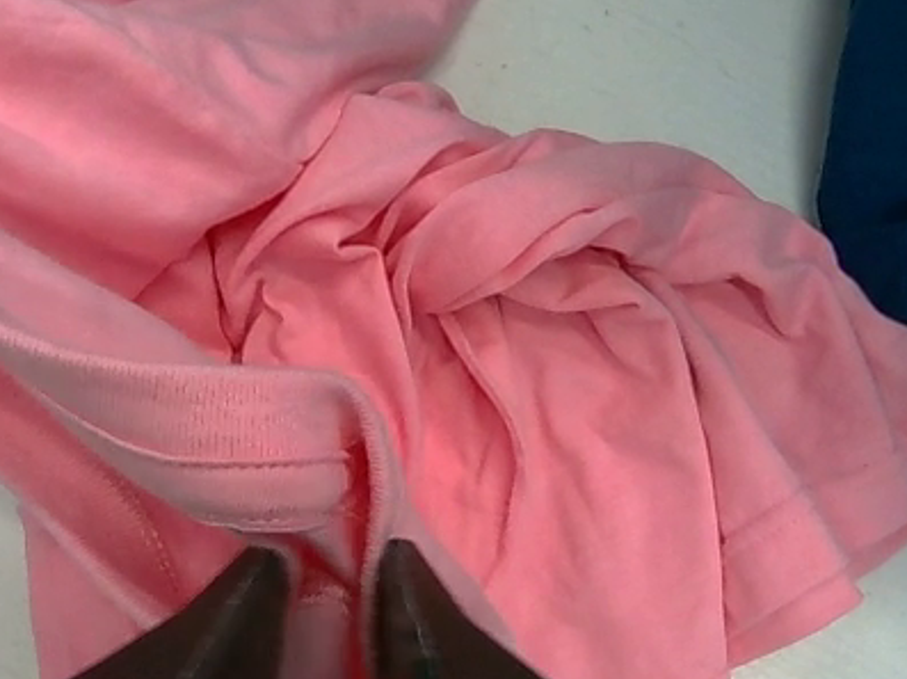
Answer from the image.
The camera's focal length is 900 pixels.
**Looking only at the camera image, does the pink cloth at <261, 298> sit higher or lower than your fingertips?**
higher

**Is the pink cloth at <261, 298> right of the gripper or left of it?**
left

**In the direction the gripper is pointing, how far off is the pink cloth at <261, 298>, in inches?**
4.6

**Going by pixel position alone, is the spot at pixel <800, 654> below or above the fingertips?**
below

